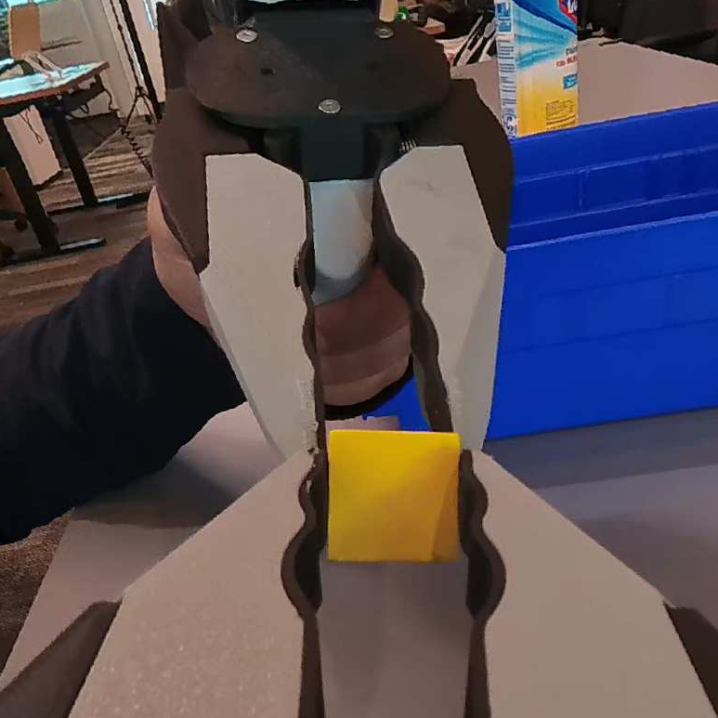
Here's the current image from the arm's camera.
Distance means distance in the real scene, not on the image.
The distance separating point [417, 569] and point [101, 220] is roughly four thousand six hundred ninety-eight millimetres.
Seen from the camera, point [539, 683] lies at a depth of seventy-six millimetres.
The distance from point [334, 415] to point [476, 140] is one hundred eleven millimetres.
Point [334, 415] lies at roughly two hundred eighty-seven millimetres from the camera.
Point [345, 239] and point [101, 220] differ in depth, and the closer of them is point [345, 239].
